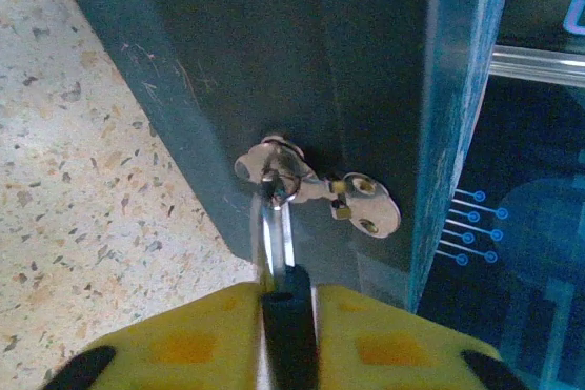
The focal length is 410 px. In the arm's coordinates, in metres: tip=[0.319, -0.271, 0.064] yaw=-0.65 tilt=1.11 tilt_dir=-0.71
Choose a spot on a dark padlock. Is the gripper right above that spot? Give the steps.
Dark padlock: at (289, 336)
Where the gripper would land: (121, 235)
Offset right in the image ≈ -0.009 m, after correcting for the viewing angle (in raw pixels, the point is right of the landing spot)
Offset up in the image ≈ 0.003 m
Image right, in the arm's axes = (cos(yaw), sin(yaw)) = (cos(-0.65), sin(-0.65)) = (0.796, -0.605)
Image up, in the arm's axes = (-sin(yaw), cos(yaw)) = (0.605, 0.796)
Move = offset right * image right + offset up * image up = -0.009 * (0.796, -0.605) + 0.003 * (0.605, 0.796) = (-0.005, 0.008) m
New position = tip + move = (0.319, -0.271) + (-0.005, 0.008) = (0.314, -0.263) m
Distance to move = sqrt((-0.005)^2 + 0.008^2) = 0.009 m
Lined up (within 0.02 m)? 0.009 < 0.02, so yes
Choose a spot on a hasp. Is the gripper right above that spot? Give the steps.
Hasp: at (284, 166)
Where the gripper would land: (121, 235)
Offset right in the image ≈ 0.013 m
Offset up in the image ≈ 0.029 m
Image right, in the arm's axes = (cos(yaw), sin(yaw)) = (cos(-0.65), sin(-0.65)) = (0.796, -0.605)
Image up, in the arm's axes = (-sin(yaw), cos(yaw)) = (0.605, 0.796)
Move = offset right * image right + offset up * image up = 0.013 * (0.796, -0.605) + 0.029 * (0.605, 0.796) = (0.028, 0.015) m
New position = tip + move = (0.319, -0.271) + (0.028, 0.015) = (0.347, -0.256) m
Distance to move = sqrt(0.028^2 + 0.015^2) = 0.032 m
Lined up (within 0.02 m)? 0.032 >= 0.02, so no
